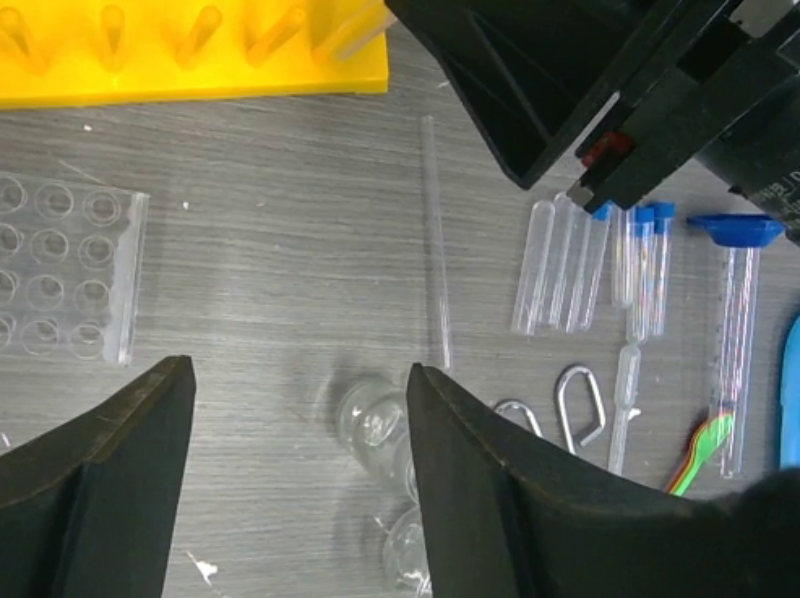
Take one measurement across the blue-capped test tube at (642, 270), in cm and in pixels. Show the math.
Real size: about 8.4 cm
Edges: (638, 343), (646, 207)
Size in the image = sqrt((646 - 638)^2 + (343 - 207)^2) = 136 px
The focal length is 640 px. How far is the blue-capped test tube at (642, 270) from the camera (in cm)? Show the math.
Depth = focal length * real size / size in the image = 640 * 8.4 / 136 = 39.5 cm
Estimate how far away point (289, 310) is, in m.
0.33
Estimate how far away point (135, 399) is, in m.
0.11
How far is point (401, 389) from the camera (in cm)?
34.1
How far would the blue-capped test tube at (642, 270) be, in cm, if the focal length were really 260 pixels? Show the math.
Depth = focal length * real size / size in the image = 260 * 8.4 / 136 = 16.1 cm
